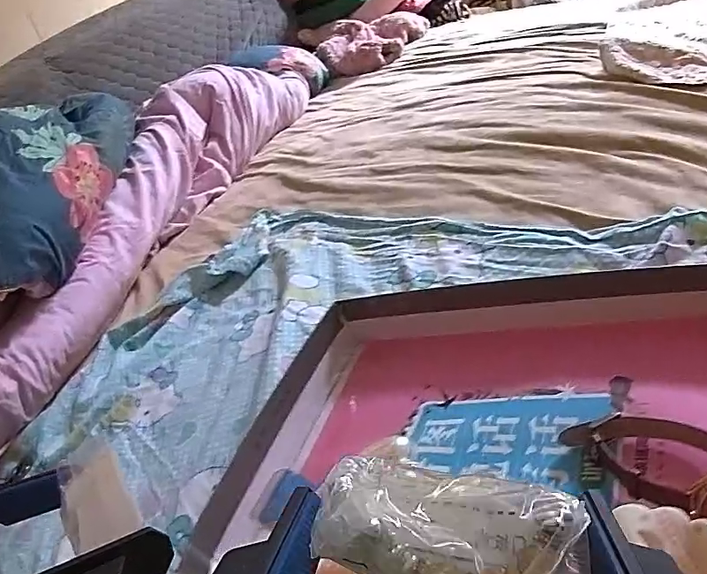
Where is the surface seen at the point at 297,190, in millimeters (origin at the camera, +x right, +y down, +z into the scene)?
(-86, -145, 802)

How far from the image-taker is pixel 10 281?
535 millimetres

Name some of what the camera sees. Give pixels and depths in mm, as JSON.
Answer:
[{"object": "floral pillow", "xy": [20, 201], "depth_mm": 566}]

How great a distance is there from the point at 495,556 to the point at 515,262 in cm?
33.2

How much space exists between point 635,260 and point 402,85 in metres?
0.912

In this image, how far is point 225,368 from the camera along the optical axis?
47.4 cm

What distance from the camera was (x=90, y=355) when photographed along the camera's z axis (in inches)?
26.22

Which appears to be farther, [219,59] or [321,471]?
[219,59]

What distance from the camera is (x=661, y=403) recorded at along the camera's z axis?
0.241 meters

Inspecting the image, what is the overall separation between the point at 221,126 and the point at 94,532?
95.8 centimetres

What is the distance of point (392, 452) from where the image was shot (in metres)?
0.259

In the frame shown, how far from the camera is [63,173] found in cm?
64.1

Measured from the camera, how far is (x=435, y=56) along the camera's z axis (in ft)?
4.166

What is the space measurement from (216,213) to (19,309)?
0.386 meters

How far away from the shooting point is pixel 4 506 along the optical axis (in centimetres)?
20.2

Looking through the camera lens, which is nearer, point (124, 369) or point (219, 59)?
point (124, 369)

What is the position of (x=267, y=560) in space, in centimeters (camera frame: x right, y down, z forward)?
(-1.7, 4.9, 9.0)

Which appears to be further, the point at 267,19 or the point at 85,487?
the point at 267,19
